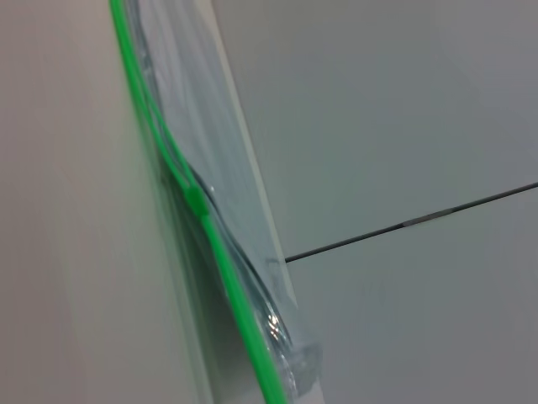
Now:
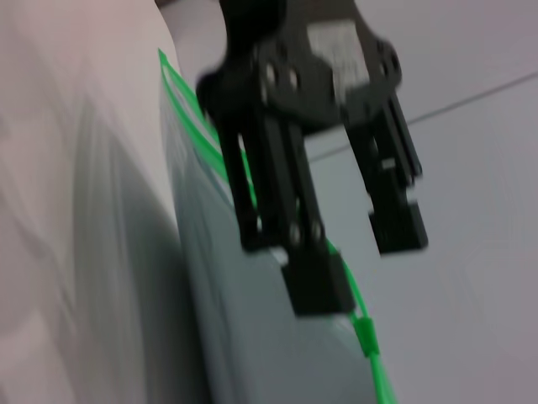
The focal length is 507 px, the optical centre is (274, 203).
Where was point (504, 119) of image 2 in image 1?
out of view
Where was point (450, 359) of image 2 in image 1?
[411, 69]
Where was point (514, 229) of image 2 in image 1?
out of view
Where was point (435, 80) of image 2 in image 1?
out of view
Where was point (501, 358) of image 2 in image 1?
[452, 66]
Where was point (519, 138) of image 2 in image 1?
out of view
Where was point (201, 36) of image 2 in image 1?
out of view
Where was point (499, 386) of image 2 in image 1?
[448, 87]
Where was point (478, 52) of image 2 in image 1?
out of view
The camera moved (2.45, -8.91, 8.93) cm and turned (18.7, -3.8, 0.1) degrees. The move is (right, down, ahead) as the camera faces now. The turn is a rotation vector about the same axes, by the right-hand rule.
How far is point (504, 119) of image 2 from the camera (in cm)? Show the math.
In image 1: out of view, so can't triangulate
Estimated depth ≈ 51.0 cm
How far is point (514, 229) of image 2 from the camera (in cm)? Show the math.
In image 1: out of view, so can't triangulate
Estimated depth ≈ 44.8 cm
